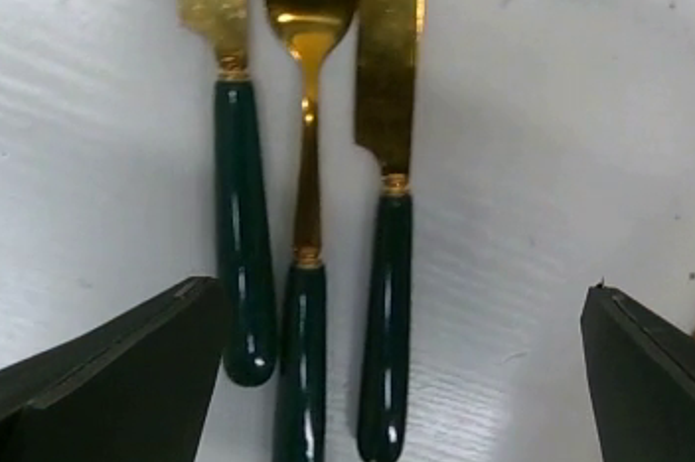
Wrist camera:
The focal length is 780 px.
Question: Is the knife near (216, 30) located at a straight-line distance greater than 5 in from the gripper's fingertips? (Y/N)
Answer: N

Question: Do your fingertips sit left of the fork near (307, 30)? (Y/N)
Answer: N

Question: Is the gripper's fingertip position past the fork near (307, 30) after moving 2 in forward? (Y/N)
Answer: N

